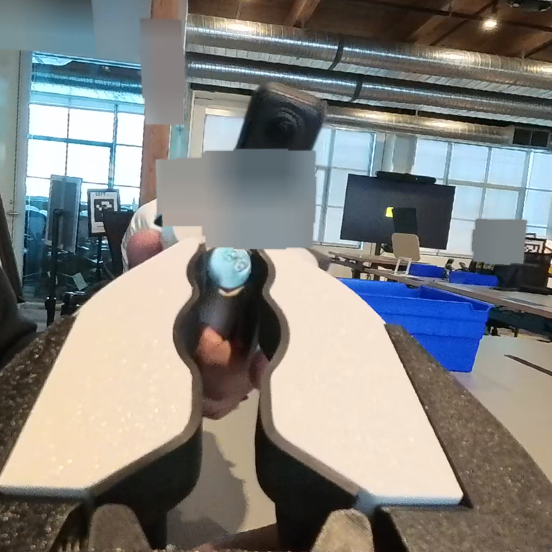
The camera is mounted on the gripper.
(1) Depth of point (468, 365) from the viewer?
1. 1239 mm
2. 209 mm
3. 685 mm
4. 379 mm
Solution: 3
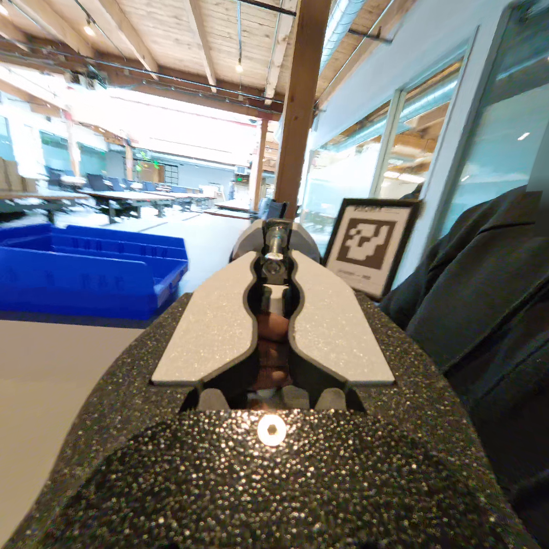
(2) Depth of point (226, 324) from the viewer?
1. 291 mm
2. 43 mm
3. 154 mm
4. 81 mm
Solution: 4
